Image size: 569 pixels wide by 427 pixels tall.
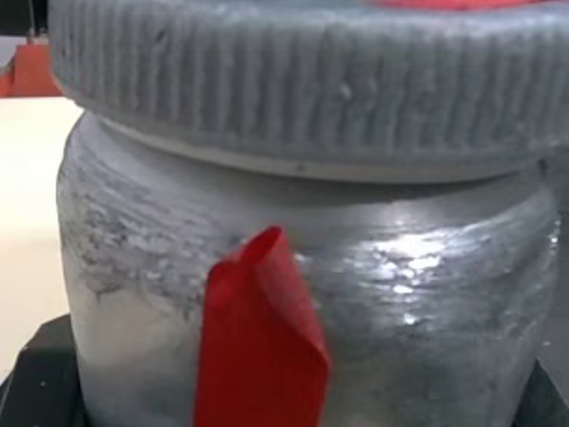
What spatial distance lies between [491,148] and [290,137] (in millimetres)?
15

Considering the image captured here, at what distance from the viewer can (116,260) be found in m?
0.059

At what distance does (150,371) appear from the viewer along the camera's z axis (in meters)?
0.060

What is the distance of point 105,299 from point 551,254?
1.53 inches

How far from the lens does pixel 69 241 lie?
0.211 ft

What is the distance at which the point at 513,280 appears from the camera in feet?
0.203

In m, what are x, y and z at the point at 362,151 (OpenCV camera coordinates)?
(0.005, -0.004, 0.054)

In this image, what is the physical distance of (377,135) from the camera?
5.4 centimetres

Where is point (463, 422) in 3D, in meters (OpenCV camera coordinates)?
(0.015, 0.017, 0.062)

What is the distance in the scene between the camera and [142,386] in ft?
0.198

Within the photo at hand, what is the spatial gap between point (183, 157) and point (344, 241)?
0.046ft

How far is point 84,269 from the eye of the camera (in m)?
0.062

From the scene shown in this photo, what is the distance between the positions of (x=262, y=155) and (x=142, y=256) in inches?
0.51

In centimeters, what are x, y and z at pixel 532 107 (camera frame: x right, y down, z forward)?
(1.8, -0.8, 5.7)

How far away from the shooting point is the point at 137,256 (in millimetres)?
59

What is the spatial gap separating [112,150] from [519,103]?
31mm

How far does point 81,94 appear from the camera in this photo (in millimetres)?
59
